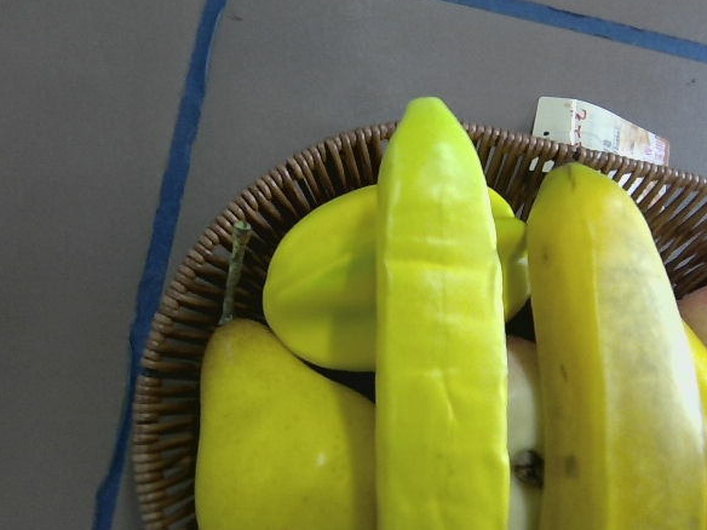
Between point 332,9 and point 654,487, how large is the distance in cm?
23.6

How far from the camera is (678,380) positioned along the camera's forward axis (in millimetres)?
156

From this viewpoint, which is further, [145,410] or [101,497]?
[101,497]

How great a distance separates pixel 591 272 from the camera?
0.559 feet

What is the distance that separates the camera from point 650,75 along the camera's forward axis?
28.7cm

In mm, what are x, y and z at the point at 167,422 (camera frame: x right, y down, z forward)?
(-68, 58, 205)

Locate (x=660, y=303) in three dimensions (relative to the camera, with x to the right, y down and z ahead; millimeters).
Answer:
(91, 11, 166)

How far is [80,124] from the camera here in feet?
0.818

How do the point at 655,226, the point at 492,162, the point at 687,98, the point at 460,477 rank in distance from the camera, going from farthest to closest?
the point at 687,98, the point at 655,226, the point at 492,162, the point at 460,477

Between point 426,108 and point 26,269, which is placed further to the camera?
point 26,269

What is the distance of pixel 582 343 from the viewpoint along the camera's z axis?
0.163m

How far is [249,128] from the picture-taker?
25.9 cm

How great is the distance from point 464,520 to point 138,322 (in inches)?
6.51

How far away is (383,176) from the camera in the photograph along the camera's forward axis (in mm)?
165

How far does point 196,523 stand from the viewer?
0.205 meters

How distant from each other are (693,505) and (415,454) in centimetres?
7.6

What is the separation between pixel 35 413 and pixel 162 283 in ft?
0.246

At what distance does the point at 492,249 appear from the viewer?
15.4 centimetres

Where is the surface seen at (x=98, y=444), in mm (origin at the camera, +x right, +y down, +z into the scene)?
(-109, 77, 239)

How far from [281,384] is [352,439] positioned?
0.030 m

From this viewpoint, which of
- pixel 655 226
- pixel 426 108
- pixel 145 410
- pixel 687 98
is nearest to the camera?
pixel 426 108

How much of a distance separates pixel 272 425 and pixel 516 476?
0.247ft
